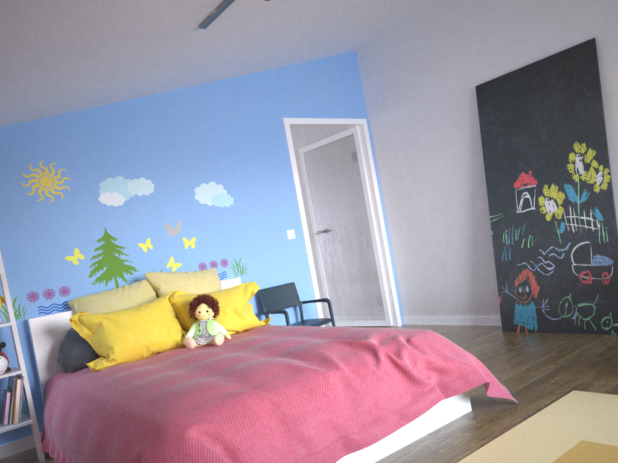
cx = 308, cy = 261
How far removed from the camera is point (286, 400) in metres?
2.05

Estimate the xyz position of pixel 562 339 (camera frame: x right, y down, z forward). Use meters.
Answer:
(1.78, 0.55, 3.76)

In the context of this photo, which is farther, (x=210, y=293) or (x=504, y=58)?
(x=504, y=58)

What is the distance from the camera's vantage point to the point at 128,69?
3231 mm

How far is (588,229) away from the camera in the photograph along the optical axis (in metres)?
3.73

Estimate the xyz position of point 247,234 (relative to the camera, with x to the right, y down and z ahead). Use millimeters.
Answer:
(-516, -218, 4457)

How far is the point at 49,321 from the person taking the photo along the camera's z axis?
343 centimetres

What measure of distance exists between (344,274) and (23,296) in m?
3.30

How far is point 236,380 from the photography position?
222 cm

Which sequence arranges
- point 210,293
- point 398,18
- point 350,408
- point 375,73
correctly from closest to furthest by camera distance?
point 350,408 → point 210,293 → point 398,18 → point 375,73

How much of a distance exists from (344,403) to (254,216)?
103 inches

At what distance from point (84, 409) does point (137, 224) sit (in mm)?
1697

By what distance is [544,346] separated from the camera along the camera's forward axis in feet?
11.9

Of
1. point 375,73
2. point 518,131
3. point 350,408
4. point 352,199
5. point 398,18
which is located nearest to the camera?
point 350,408

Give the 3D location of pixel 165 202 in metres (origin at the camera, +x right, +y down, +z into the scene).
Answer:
(-1.09, -0.44, 4.05)

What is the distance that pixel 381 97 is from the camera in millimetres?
5249

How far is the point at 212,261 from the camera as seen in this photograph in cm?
425

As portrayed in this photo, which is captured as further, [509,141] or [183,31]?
[509,141]

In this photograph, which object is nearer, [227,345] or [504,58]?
[227,345]

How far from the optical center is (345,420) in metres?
2.11

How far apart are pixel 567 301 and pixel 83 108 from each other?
371cm

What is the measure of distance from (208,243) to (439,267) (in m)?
2.17

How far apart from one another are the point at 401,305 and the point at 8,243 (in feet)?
11.7
